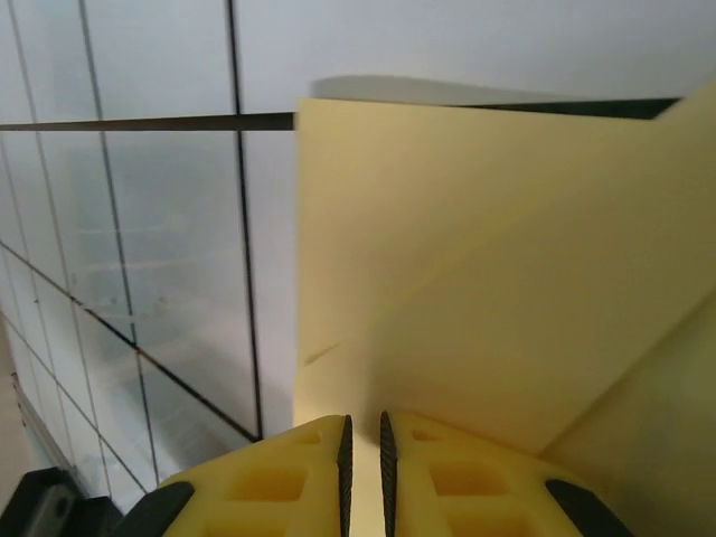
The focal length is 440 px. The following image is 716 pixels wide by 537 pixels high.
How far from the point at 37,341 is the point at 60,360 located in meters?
0.075

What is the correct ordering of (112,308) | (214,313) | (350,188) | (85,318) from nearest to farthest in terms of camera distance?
(350,188) < (214,313) < (112,308) < (85,318)

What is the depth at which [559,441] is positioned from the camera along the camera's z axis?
0.071 metres

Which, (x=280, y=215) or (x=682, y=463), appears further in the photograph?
(x=280, y=215)

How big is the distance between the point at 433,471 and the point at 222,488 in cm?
3.1

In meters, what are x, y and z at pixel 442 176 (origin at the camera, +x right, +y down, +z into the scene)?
(0.015, -0.017, 0.076)

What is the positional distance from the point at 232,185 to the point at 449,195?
7.0 cm

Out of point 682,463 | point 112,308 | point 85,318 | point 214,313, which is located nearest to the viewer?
point 682,463

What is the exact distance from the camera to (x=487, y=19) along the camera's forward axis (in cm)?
6.6

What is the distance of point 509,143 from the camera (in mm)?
67

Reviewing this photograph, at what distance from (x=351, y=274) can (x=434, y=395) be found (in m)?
0.030

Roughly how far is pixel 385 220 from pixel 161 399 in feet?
0.534

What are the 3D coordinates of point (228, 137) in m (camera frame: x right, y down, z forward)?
(-0.035, -0.037, 0.119)

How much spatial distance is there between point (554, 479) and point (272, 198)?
0.085 meters

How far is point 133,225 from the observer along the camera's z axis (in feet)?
0.582

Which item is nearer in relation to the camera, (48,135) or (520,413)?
(520,413)

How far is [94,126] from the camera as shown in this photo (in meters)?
0.183

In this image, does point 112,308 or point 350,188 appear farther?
point 112,308

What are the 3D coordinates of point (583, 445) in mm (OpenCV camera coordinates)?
(35, 27, 69)

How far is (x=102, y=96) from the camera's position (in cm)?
17.1

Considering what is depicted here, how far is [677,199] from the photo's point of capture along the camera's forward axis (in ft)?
0.179

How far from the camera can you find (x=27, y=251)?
1.090 ft

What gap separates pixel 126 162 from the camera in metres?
0.168
